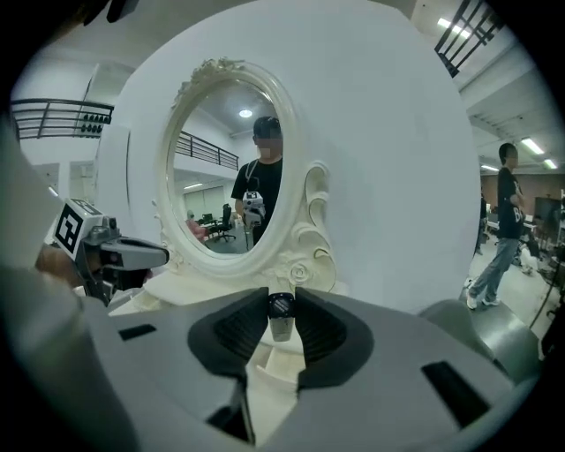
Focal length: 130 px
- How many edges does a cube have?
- Twelve edges
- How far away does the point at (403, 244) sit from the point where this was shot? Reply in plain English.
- That's 24.7 centimeters.
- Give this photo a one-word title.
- Reflection
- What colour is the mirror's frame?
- The mirror's frame is cream white.
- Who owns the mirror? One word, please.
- Unknown
